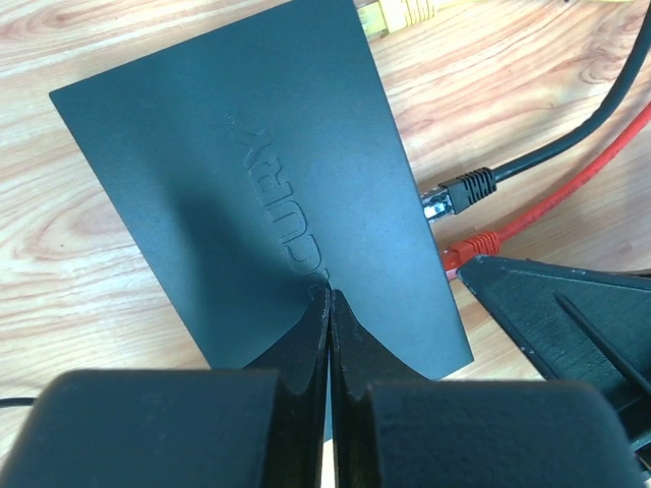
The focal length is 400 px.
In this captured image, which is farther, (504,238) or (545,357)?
(504,238)

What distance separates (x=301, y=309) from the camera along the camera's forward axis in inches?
5.75

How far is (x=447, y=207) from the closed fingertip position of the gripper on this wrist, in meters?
0.062

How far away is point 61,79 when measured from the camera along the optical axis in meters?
0.135

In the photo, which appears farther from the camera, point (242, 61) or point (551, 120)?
point (551, 120)

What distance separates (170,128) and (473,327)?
166 millimetres

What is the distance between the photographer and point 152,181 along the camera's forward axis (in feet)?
0.404

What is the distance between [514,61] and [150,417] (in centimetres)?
19.8

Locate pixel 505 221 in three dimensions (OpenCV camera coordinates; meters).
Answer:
(0.084, -0.013, 0.192)

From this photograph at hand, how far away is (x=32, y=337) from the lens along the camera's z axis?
0.151 meters

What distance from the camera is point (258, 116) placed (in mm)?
126

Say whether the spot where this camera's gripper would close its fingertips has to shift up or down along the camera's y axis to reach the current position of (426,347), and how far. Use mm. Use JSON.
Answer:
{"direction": "down", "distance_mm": 21}

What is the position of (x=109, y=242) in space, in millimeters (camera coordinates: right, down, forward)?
(-85, -2, 151)

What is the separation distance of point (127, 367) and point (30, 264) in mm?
54

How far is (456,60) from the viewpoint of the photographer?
0.552 feet

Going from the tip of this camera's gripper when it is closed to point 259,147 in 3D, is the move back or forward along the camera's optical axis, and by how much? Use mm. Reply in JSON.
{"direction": "back", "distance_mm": 20}

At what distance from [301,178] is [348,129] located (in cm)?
2.3

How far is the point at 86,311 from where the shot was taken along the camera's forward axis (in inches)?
6.07

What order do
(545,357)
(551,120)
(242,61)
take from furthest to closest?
(551,120) → (545,357) → (242,61)

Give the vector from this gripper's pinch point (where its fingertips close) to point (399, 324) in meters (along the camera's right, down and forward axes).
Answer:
(0.028, 0.011, 0.010)

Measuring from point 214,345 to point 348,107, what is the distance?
9.5 centimetres

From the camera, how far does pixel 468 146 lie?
0.586 ft

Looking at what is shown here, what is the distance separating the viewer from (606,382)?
0.137 metres

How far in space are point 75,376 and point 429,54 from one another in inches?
6.78

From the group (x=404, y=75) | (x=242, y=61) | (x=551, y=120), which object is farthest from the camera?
(x=551, y=120)

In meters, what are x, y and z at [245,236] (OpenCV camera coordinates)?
(-0.029, -0.004, 0.134)

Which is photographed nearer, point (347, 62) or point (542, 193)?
point (347, 62)
